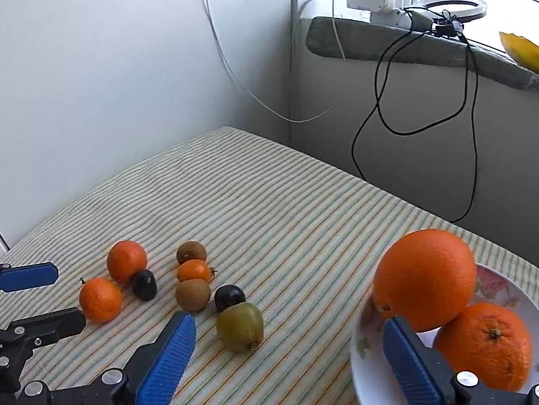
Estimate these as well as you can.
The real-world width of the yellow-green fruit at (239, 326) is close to 31 millimetres.
